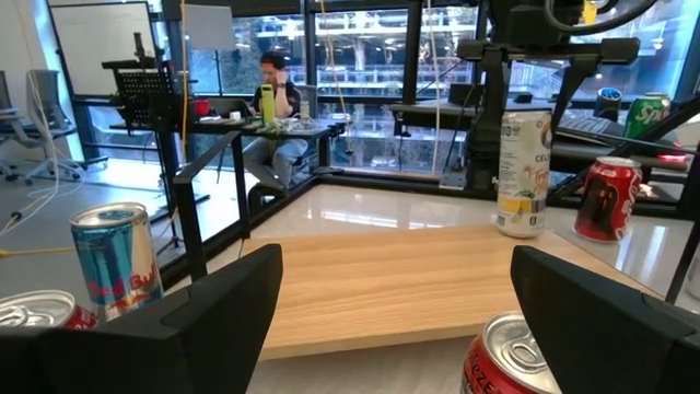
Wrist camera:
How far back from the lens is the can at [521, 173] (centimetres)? 40.9 centimetres
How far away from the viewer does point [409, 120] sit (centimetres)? 116.8 centimetres
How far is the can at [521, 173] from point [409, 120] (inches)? 31.2 inches
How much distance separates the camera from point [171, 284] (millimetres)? 426 millimetres
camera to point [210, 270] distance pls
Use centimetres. 46.1 centimetres
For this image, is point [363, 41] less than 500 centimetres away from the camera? yes
